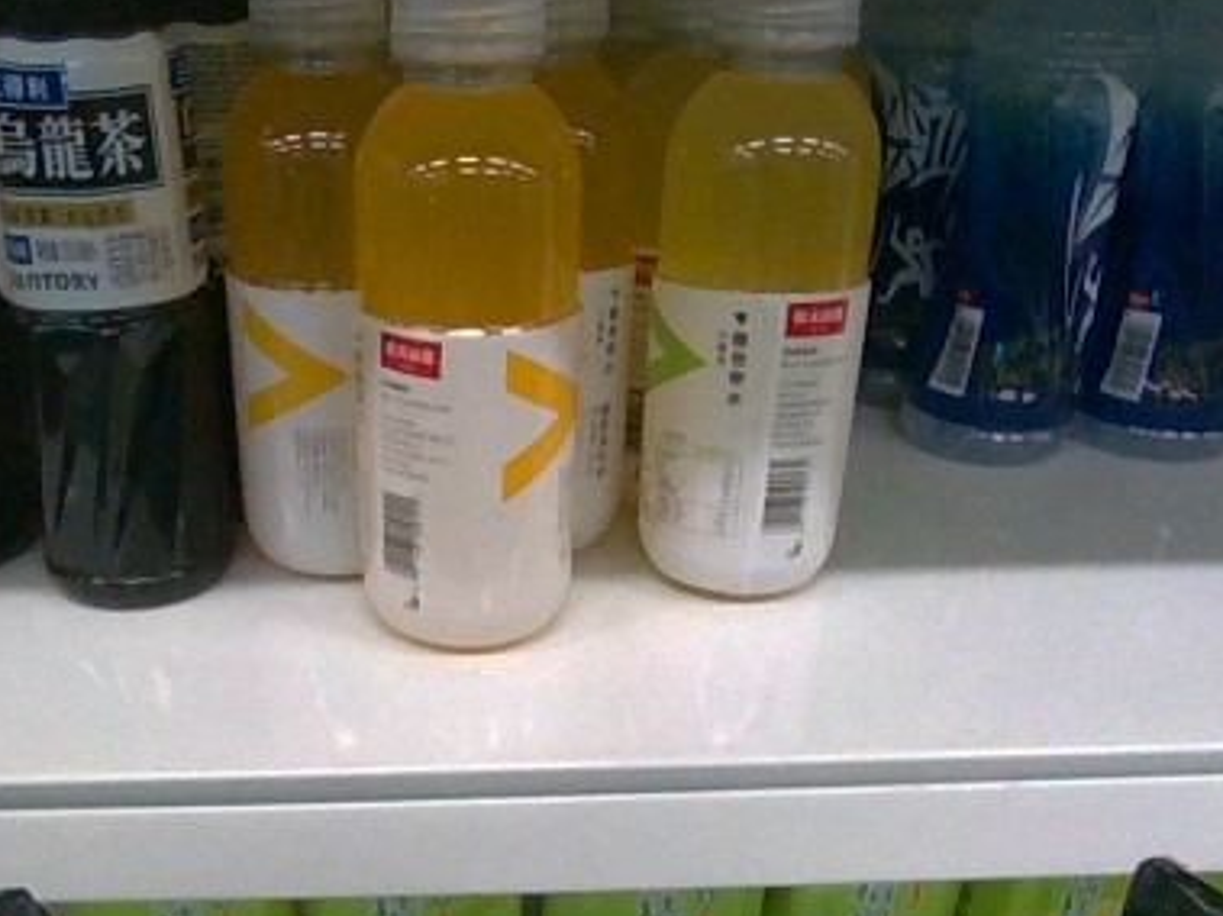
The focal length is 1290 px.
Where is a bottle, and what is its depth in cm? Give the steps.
Location: (469, 162)
Endpoints: (366, 312), (576, 312)
Apparent span = 576 − 366 = 210 px
Physical span ≈ 5.8 cm
Depth = focal length × physical span ÷ apparent span = 1290 × 5.8 ÷ 210 = 35.6 cm
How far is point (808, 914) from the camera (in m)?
0.536
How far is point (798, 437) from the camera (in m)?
0.395
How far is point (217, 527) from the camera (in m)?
0.426
